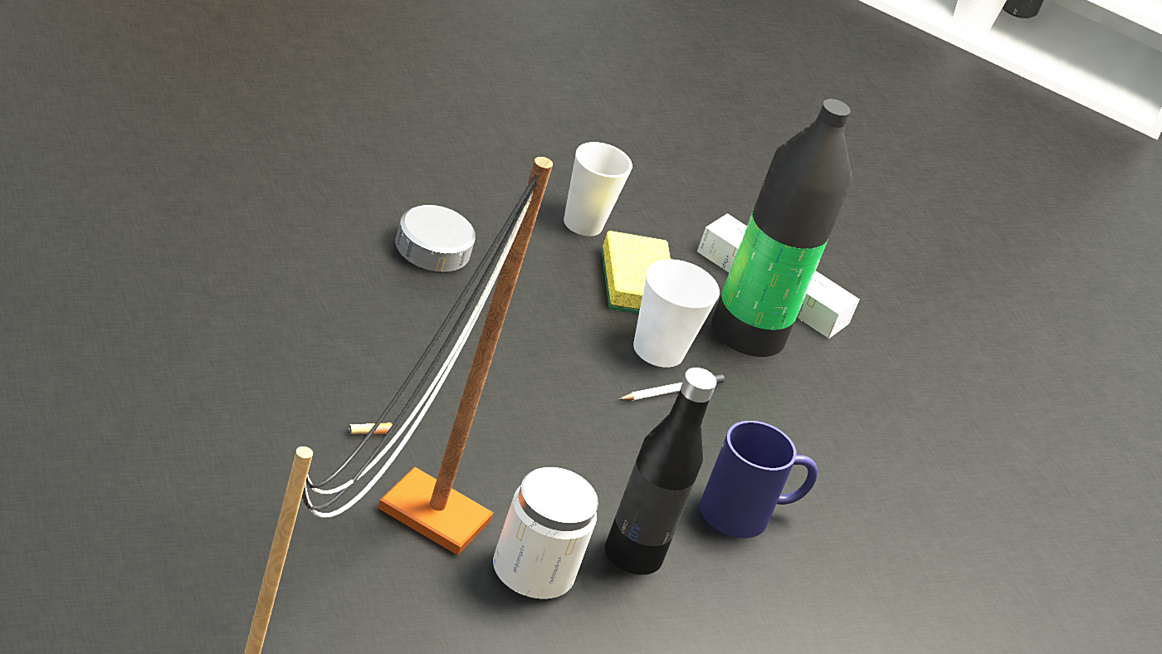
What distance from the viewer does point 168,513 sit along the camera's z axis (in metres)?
2.26

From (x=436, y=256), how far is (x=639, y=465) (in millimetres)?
450

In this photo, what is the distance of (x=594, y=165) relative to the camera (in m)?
2.79

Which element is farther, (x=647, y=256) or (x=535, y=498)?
(x=647, y=256)

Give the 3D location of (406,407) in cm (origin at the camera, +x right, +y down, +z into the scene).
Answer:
(-15.2, 6.9, 209.5)

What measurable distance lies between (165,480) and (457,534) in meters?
0.28

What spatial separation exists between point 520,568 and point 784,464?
32.5 centimetres

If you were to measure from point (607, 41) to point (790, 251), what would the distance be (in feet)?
2.11

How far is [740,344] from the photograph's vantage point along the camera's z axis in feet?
8.82

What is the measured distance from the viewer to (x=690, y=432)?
227.4cm

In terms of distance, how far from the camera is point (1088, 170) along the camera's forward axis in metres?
3.21

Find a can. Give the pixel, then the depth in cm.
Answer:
[435, 238], 265.0 cm

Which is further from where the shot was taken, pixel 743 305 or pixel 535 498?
pixel 743 305

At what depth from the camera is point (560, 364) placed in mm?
2593

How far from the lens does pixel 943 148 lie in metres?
3.16

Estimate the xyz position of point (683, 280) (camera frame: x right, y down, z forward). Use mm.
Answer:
(112, -50, 2643)

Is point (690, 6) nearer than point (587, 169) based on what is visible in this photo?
No

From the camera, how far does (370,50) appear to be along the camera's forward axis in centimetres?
297.9
